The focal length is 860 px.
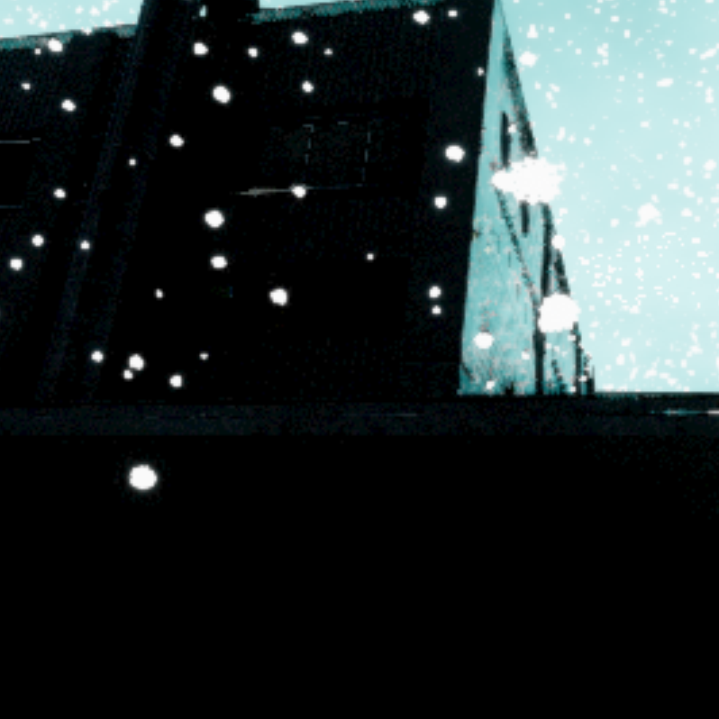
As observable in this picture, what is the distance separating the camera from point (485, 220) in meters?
15.2

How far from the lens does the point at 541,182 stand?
5.35 ft

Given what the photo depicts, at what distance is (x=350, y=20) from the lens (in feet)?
56.8

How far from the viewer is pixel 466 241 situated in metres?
14.2

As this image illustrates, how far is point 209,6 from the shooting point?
18523 mm

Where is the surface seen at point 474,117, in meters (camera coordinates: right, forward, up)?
(2.12, 15.13, 4.21)

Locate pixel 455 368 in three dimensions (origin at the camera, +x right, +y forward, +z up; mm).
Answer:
(1585, 13299, -132)

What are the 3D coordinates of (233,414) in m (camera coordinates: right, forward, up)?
(-0.67, 5.13, -0.32)

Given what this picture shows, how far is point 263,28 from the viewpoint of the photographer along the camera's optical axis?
18.0 metres

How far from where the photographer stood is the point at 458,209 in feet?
47.5

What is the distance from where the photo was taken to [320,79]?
16953 mm

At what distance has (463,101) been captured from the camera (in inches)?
605
